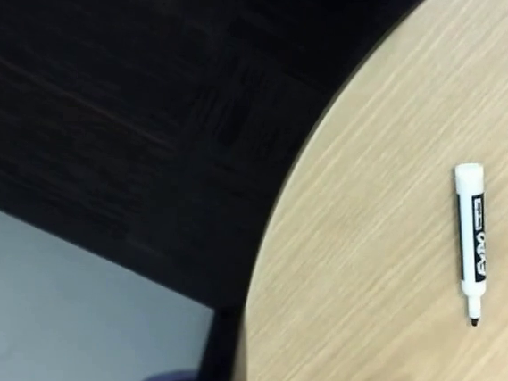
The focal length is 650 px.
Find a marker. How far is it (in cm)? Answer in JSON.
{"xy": [468, 170], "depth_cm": 43.9}
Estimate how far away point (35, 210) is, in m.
1.160
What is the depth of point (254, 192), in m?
1.201
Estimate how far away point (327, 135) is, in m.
0.437
